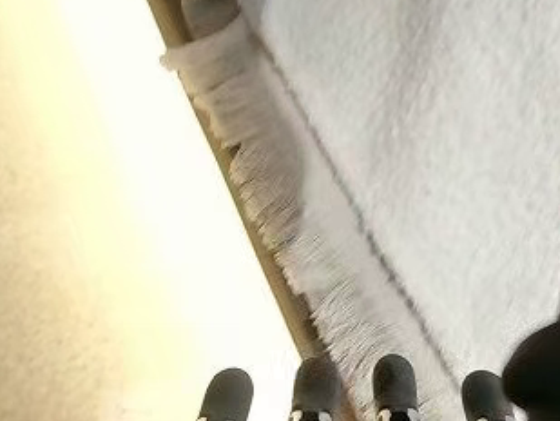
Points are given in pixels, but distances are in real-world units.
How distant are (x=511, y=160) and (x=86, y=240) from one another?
37.3 centimetres

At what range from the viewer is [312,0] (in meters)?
0.328

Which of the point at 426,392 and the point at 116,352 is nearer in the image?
the point at 426,392

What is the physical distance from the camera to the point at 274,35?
335 millimetres

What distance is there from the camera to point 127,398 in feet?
1.564

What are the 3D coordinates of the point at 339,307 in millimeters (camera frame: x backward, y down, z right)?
(-321, 57, 35)

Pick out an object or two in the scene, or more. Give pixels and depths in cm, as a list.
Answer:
- fringed hem [294, 254]: 33.9 cm

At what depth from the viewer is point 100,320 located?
49.2cm

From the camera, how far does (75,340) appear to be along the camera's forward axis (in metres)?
0.482

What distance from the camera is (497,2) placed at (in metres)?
0.289

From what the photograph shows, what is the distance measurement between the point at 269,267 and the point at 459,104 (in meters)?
0.155

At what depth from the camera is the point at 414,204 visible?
299 millimetres

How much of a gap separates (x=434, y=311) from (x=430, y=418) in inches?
2.36

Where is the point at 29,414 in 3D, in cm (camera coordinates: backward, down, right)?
(-45.5, 16.1, -19.5)

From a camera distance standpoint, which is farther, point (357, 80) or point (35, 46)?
point (35, 46)

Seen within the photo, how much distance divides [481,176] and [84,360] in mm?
360

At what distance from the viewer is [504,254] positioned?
0.914 ft

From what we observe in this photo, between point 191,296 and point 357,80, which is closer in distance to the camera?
point 357,80
